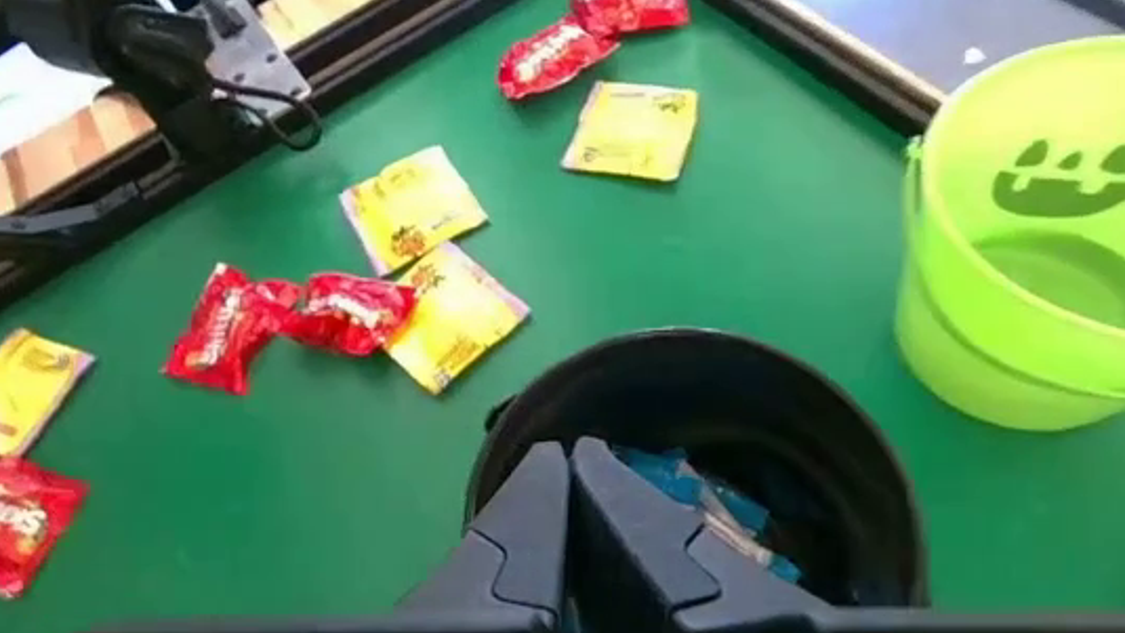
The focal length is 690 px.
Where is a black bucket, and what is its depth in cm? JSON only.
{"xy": [697, 392], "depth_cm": 28.5}
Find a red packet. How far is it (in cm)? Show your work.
Position in the image: (547, 57)
Endpoints: (500, 84), (591, 36)
Span in pixels = sqrt((591 - 500)**2 + (84 - 36)**2) = 103 px
Actual span ~ 7.5 cm
Distance from the camera = focal length * actual span / span in pixels = 690 * 7.5 / 103 = 50.2 cm
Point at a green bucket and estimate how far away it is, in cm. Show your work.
Position in the image: (1071, 97)
Endpoints: (1031, 51), (1031, 427)
Span in pixels = 427 - 51 = 376 px
Actual span ~ 16.3 cm
Distance from the camera = focal length * actual span / span in pixels = 690 * 16.3 / 376 = 29.9 cm
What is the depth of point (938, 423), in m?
0.33
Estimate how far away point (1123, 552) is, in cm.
29.3
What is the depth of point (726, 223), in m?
0.41
